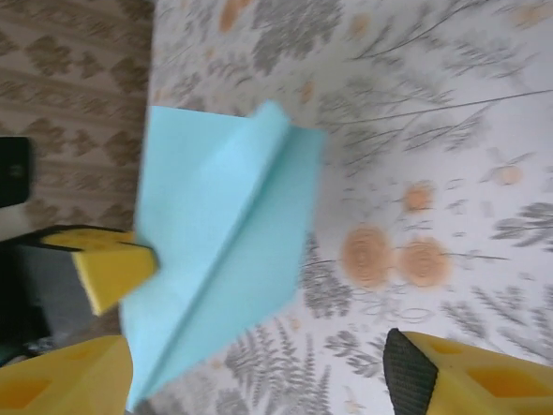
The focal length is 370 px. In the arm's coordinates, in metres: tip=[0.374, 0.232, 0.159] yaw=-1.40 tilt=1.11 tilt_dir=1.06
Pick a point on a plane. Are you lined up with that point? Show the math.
Plane: at (226, 258)
Spot straight below the gripper: (517, 307)
Error right in the image: about -0.085 m
Error up in the image: about 0.027 m
Image right, in the arm's axes = (cos(yaw), sin(yaw)) = (cos(-1.40), sin(-1.40)) = (0.170, -0.985)
Image up, in the arm's axes = (-sin(yaw), cos(yaw)) = (0.985, 0.170)
Move = error right * image right + error up * image up = -0.085 * (0.170, -0.985) + 0.027 * (0.985, 0.170) = (0.012, 0.088) m
Target = tip + move = (0.374, 0.232) + (0.012, 0.088) = (0.386, 0.320) m
Distance to move = sqrt(0.012^2 + 0.088^2) = 0.089 m
Lined up (within 0.02 m)? 0.089 >= 0.02, so no
